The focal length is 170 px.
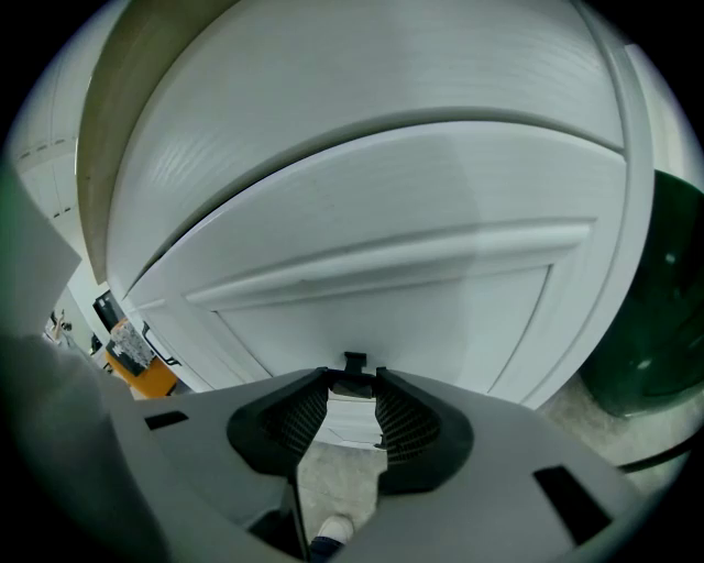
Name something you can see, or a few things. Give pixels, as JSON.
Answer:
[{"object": "small black handle", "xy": [355, 363]}, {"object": "closed white drawer", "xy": [385, 297]}]

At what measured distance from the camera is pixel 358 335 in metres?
0.11

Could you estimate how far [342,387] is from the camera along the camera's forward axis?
9.9 cm

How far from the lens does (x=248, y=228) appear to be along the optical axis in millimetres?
86
